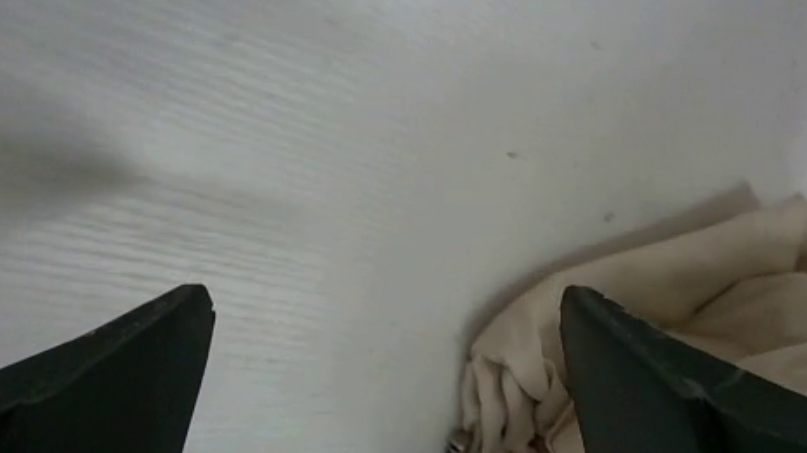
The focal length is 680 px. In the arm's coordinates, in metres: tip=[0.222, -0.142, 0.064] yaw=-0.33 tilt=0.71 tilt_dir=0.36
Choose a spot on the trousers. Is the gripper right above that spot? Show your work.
Trousers: pixel (695, 304)
Where the gripper would land: (287, 208)
Gap right in the picture: about 0.181 m
Gap up in the picture: about -0.089 m
Picture right, in the arm's axes = (cos(yaw), sin(yaw)) = (cos(-0.33), sin(-0.33)) = (0.946, -0.324)
Picture up, in the arm's axes = (-sin(yaw), cos(yaw)) = (0.324, 0.946)
Move = gap right * picture right + gap up * picture up = 0.181 * (0.946, -0.324) + (-0.089) * (0.324, 0.946) = (0.142, -0.143) m
Goal = tip + move = (0.222, -0.142) + (0.142, -0.143) = (0.364, -0.285) m
Length of the move = sqrt(0.142^2 + (-0.143)^2) = 0.202 m
Lined up (within 0.02 m)? 0.202 >= 0.02, so no
